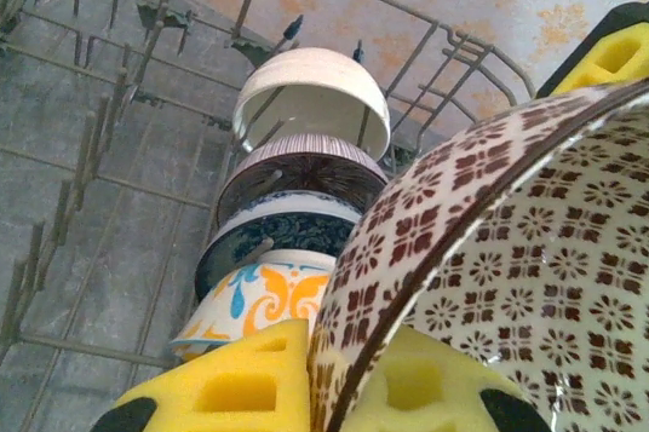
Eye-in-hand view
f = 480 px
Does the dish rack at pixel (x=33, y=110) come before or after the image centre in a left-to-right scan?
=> before
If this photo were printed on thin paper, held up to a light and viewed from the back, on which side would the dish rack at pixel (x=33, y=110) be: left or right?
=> right
